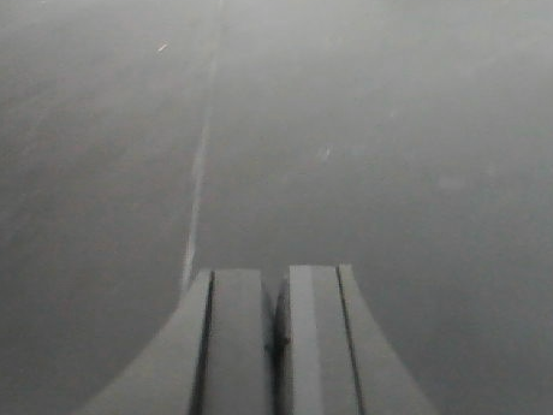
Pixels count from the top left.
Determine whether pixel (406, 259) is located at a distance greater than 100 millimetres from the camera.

Yes

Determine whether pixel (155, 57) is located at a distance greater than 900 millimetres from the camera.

No

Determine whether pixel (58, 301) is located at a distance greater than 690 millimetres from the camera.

No

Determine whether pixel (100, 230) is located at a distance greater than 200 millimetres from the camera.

Yes

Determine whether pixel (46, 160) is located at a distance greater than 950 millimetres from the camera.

No

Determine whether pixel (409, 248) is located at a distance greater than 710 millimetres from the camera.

No

